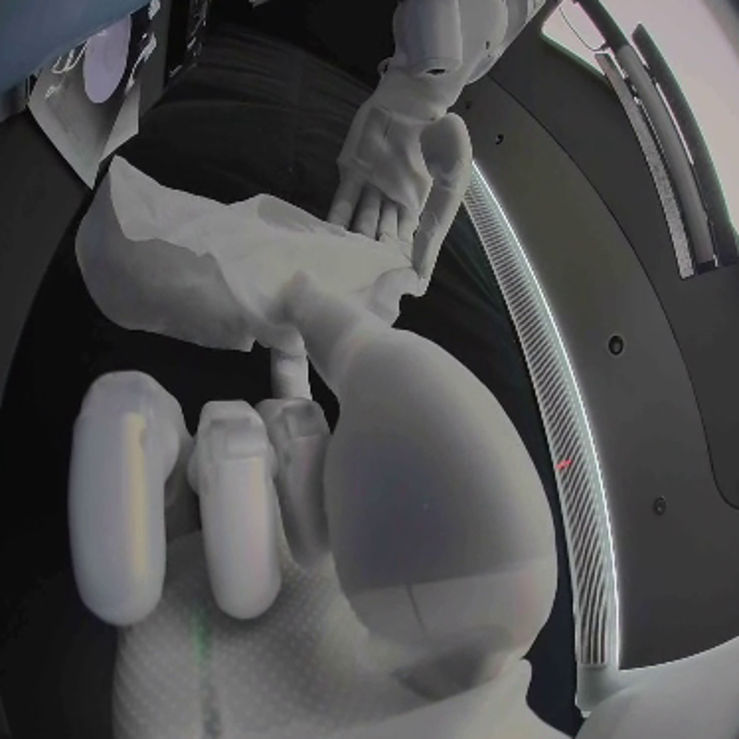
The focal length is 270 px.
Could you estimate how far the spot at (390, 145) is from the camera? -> Relative to the camera, the spot at (390, 145) sits at a depth of 7.3 inches.
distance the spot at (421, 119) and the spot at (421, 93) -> The actual distance between the spot at (421, 119) and the spot at (421, 93) is close to 0.7 inches.
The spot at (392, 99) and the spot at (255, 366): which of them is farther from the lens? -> In this photo, of the spot at (392, 99) and the spot at (255, 366), the more distant one is the spot at (255, 366).
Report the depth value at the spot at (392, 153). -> The spot at (392, 153) appears at a camera distance of 7.3 inches.
